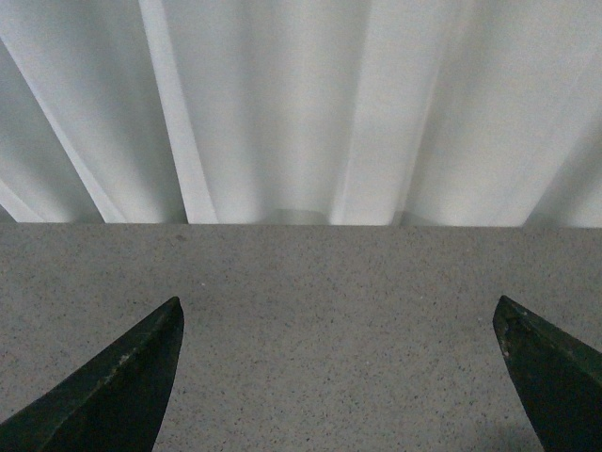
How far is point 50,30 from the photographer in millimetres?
327

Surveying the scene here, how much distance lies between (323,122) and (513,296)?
1.017 feet

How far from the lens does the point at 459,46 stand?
0.33 metres

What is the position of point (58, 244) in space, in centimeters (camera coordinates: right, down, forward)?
(-33.5, 1.8, 51.5)

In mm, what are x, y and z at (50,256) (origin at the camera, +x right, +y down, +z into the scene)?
(-336, 34, 499)

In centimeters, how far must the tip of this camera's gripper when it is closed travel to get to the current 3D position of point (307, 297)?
35.8

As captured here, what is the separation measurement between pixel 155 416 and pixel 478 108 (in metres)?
0.40

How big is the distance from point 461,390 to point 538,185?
27.7 cm

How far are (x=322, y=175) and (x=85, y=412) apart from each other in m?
0.41

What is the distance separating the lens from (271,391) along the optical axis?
0.38m

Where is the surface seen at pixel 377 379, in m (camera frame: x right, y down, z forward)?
(0.079, 0.151, 0.384)

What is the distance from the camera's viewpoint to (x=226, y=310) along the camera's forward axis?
0.44 meters

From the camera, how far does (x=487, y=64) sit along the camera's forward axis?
13.49 inches

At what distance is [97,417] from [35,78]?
399mm

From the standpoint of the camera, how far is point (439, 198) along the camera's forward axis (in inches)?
19.05

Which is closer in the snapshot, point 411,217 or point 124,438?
point 124,438

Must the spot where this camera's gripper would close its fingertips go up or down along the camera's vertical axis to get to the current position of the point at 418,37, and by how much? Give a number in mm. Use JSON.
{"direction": "up", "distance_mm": 192}

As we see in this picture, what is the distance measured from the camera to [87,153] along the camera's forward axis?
0.42m

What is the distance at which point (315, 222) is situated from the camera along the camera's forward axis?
0.53 metres

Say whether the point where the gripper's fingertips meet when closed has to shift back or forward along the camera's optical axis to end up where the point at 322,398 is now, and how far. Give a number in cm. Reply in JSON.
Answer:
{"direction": "forward", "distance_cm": 26.9}

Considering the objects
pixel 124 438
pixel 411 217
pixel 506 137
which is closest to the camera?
pixel 124 438

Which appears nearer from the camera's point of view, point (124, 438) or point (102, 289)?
point (124, 438)

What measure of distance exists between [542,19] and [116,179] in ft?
1.54

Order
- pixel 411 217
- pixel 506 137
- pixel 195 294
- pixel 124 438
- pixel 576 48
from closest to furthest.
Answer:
1. pixel 124 438
2. pixel 576 48
3. pixel 506 137
4. pixel 195 294
5. pixel 411 217

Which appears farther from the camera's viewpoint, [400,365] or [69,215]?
[69,215]

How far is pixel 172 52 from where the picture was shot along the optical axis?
333mm

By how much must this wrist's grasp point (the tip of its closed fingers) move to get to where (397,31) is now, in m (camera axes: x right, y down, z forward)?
(0.075, -0.195, 0.222)
